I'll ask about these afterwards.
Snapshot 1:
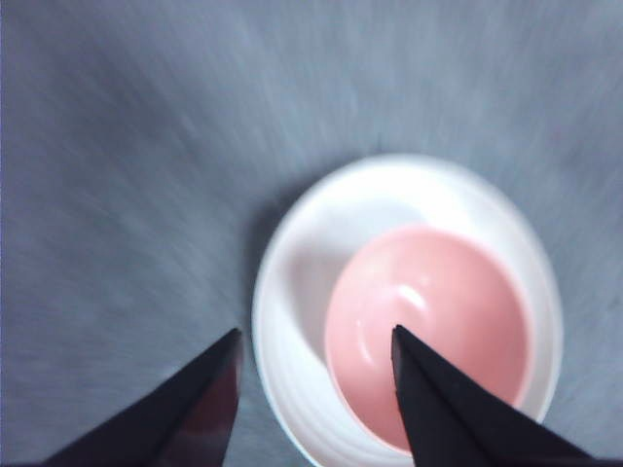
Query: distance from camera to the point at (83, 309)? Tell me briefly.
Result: About 253 millimetres.
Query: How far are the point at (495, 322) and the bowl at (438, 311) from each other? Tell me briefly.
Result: About 40 millimetres apart.
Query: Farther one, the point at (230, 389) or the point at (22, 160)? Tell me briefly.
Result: The point at (22, 160) lies farther out.
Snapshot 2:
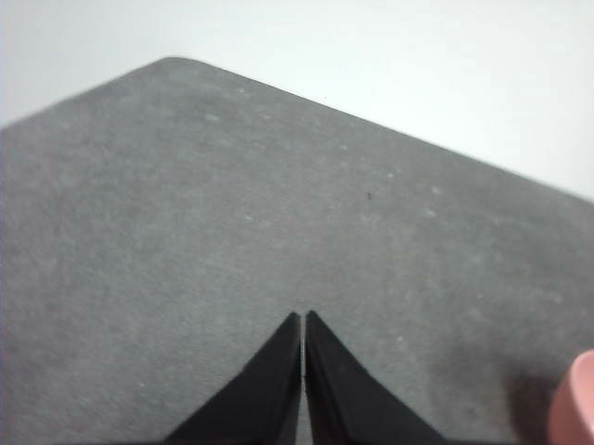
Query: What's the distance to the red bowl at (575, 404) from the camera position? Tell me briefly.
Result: 231 millimetres or so.
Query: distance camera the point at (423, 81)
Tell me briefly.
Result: Estimated at 659 millimetres.
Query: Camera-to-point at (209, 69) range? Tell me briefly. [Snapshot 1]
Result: The point at (209, 69) sits about 294 millimetres away.
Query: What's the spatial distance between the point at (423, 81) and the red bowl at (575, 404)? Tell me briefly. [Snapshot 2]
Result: That's roughly 537 millimetres.
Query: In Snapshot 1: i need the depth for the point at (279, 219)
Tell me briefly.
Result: Depth: 290 millimetres.
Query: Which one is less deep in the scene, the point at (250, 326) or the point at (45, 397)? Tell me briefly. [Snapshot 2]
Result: The point at (45, 397) is closer to the camera.
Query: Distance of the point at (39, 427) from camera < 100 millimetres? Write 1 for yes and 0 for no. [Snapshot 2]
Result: 0
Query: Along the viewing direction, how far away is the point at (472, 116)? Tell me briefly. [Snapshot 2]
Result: Maybe 677 millimetres.
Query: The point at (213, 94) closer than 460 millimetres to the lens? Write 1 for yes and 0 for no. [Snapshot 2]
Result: 0
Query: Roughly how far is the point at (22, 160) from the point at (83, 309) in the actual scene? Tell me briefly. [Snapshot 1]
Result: My estimate is 95 millimetres.
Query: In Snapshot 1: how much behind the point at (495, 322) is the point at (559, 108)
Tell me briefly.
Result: It's 96 millimetres farther away.
